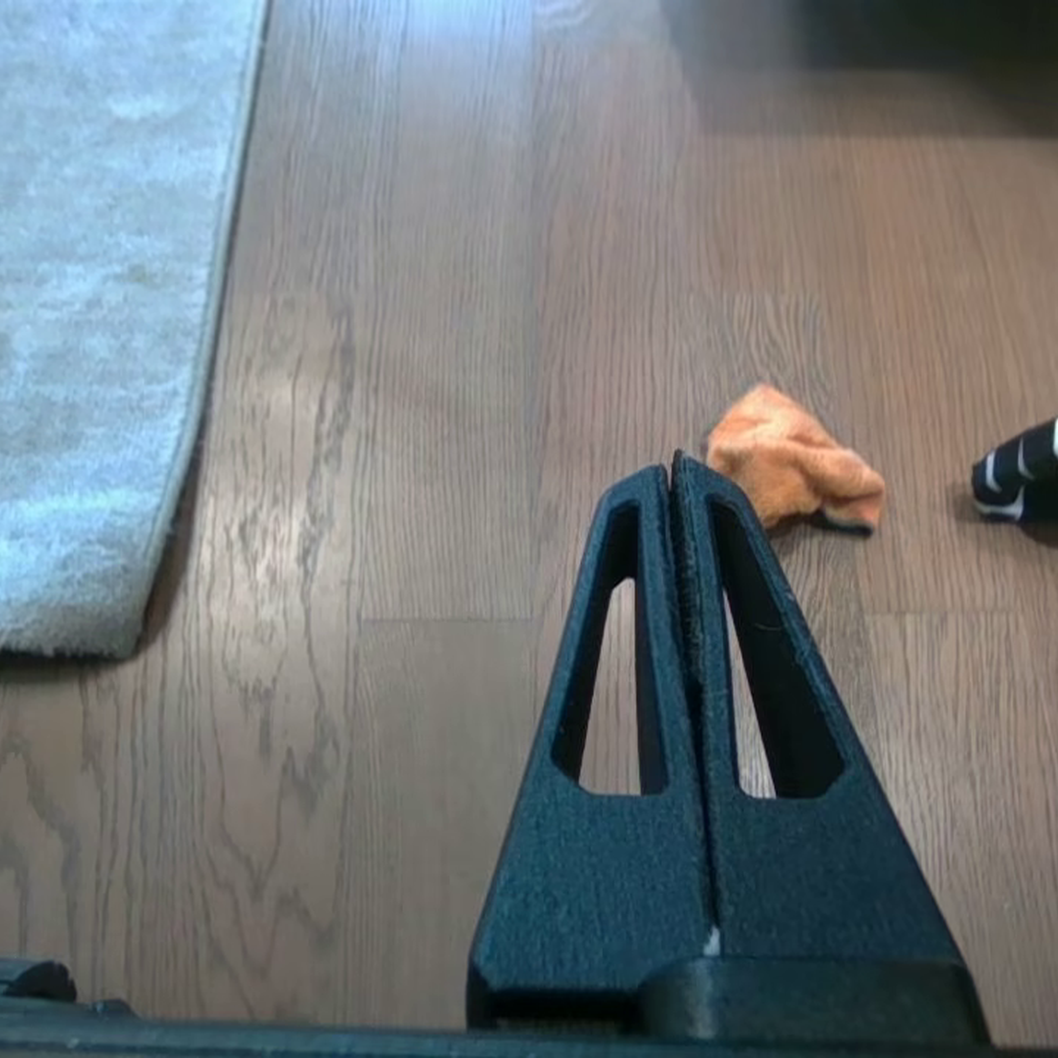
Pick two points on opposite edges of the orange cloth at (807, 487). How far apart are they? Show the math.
Real span ≈ 13.7 cm
Endpoints: (724, 414), (856, 530)
Span in pixels = √((856 - 724)² + (530 - 414)²) = 176 px
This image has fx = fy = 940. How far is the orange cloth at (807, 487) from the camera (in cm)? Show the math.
Depth = focal length × real span / span in pixels = 940 × 13.7 / 176 = 73.2 cm
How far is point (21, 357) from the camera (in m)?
0.772
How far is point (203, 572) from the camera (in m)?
0.713
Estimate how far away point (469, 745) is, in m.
0.667
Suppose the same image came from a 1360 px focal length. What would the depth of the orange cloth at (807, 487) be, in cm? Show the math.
Depth = focal length × real span / span in pixels = 1360 × 13.7 / 176 = 105.9 cm
